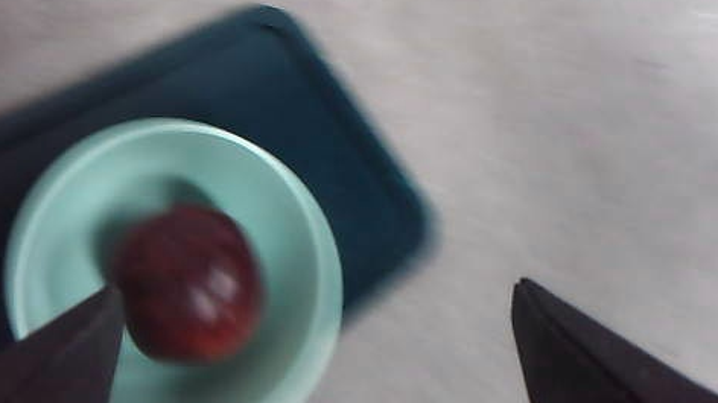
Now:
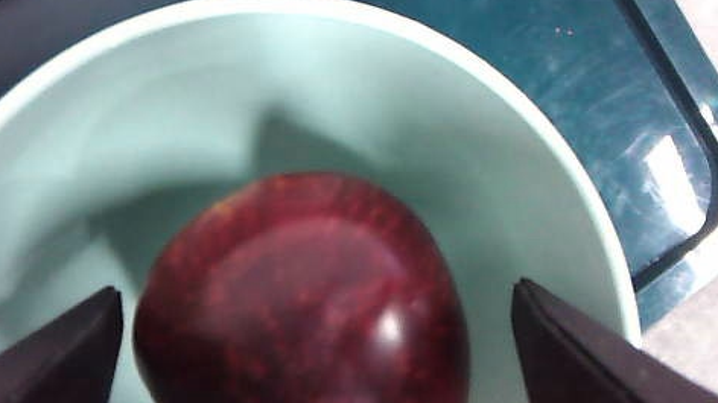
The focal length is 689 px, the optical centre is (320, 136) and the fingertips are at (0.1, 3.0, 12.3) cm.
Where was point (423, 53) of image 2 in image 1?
[246, 153]
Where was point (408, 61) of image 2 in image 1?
[240, 157]
